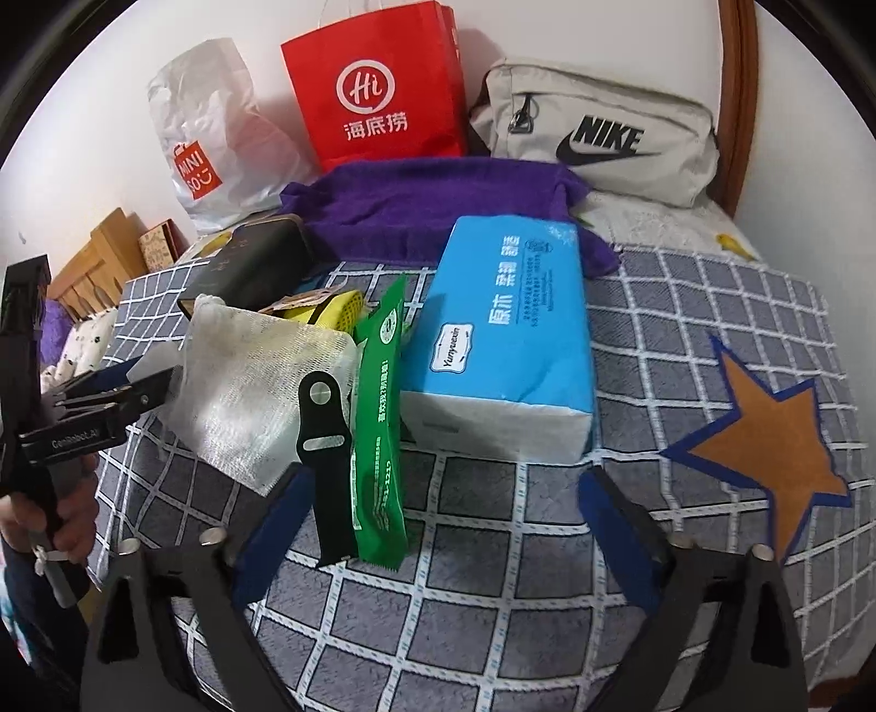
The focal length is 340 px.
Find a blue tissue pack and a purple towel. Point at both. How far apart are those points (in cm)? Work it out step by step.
Blue tissue pack: at (497, 362), depth ≈ 14.1 cm
Purple towel: at (387, 211), depth ≈ 36.0 cm
Difference across the image ≈ 20.6 cm
Depth difference = 36.0 − 14.1 = 21.9 cm
Straight-line distance = √(difference across the image² + depth difference²) = √(20.6² + 21.9²) = 30.1 cm
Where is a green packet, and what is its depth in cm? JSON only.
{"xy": [375, 488], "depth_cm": 12.5}
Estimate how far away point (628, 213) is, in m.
0.324
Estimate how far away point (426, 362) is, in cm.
14.8
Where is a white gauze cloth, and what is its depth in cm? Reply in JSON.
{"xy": [232, 409], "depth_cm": 14.7}
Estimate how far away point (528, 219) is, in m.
0.211
